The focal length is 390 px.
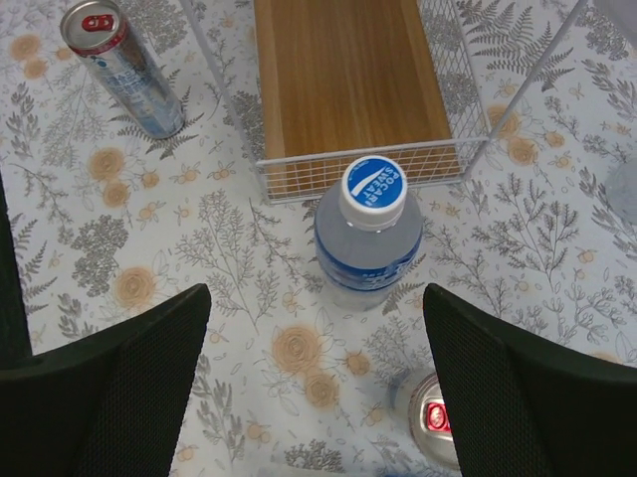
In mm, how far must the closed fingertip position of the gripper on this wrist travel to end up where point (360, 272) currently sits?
67

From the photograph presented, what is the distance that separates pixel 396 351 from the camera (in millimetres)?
349

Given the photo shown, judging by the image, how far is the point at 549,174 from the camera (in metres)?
0.39

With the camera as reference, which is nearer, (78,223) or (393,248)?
(393,248)

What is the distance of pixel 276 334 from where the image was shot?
1.180 feet

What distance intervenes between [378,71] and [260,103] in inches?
5.32

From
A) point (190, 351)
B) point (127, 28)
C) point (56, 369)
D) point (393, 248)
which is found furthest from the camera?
point (127, 28)

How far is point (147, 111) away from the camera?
383mm

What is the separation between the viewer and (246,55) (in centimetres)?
45.8

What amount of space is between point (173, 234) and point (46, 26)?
13.64 inches

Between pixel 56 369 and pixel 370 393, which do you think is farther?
pixel 370 393

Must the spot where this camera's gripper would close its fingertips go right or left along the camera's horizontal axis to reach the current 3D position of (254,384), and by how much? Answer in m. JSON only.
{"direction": "left", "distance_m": 0.056}

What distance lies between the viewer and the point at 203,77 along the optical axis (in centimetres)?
45.2

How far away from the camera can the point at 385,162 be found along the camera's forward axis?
0.575ft

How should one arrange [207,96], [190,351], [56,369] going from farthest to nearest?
1. [207,96]
2. [190,351]
3. [56,369]

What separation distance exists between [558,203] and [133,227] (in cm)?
42.7

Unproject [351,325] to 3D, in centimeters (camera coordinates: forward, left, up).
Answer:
(35.8, -3.0, -7.6)

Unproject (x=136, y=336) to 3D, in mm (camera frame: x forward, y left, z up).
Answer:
(94, 44, -23)

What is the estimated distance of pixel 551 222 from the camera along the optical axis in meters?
0.38

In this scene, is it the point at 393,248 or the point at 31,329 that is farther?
the point at 31,329

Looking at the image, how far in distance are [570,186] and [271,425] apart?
14.40 inches

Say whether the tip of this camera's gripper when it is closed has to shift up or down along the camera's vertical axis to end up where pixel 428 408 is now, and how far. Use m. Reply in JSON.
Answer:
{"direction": "down", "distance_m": 0.072}

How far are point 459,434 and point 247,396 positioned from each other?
268 mm

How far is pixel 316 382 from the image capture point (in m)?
0.34

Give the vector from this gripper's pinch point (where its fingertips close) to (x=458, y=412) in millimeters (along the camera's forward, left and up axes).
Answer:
(-37, -42, -30)

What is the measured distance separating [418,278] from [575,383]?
310 mm

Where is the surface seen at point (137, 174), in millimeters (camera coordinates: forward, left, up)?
(419, 195, 74)
